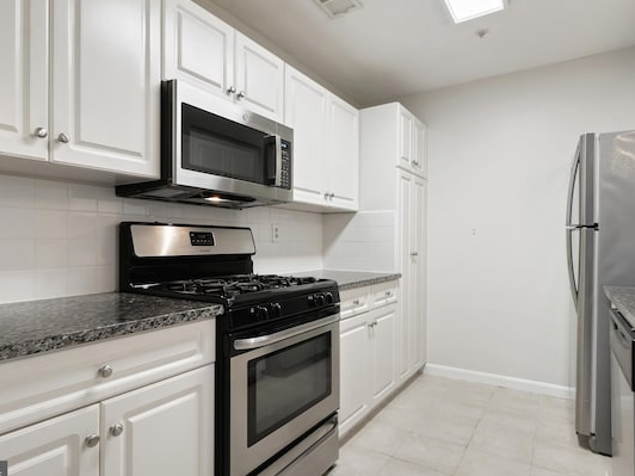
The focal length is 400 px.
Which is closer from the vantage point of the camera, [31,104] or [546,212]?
[31,104]

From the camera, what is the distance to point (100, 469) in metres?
1.07

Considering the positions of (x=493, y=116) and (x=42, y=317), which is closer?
(x=42, y=317)

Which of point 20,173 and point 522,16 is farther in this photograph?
point 522,16

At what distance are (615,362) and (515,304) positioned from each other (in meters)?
1.46

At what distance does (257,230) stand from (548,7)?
7.02 feet

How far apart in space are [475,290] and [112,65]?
3.02 meters

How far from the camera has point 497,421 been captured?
8.57ft

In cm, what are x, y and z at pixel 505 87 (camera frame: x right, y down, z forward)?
(151, -121, 322)

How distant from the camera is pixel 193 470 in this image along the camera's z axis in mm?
1329

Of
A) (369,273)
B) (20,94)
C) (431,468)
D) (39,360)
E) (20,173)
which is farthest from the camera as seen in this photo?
(369,273)

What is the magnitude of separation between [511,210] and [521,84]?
998 mm

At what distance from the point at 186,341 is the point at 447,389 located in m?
2.49

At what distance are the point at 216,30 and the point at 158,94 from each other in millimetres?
472

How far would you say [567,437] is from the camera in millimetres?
2419

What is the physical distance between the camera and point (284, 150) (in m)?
2.11

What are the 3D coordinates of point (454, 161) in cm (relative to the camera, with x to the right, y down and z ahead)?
(117, -66, 344)

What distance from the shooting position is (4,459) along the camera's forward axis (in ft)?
2.90

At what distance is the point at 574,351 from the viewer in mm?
2996

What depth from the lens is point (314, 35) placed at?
2.55 m

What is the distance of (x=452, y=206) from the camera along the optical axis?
11.3 ft

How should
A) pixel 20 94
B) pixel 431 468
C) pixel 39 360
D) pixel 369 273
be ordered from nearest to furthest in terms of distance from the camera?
pixel 39 360 < pixel 20 94 < pixel 431 468 < pixel 369 273

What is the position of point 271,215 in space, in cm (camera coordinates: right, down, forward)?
(-31, -15, 266)
